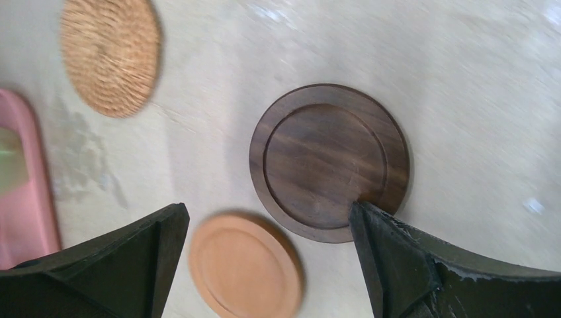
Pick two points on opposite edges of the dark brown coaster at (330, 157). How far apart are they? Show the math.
Real span ≈ 8.8 cm
Edge pixels: (262, 203), (393, 120)
Apparent span = √((393 - 262)² + (203 - 120)²) = 155 px
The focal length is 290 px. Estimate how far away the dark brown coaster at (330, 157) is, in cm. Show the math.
Distance from the camera = focal length × real span / apparent span = 290 × 8.8 / 155 = 16.5 cm
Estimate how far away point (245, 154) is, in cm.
18.1
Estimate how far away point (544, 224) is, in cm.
12.8
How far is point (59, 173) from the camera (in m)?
0.26
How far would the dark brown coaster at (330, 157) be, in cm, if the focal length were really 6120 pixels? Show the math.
Distance from the camera = focal length × real span / apparent span = 6120 × 8.8 / 155 = 347.5 cm
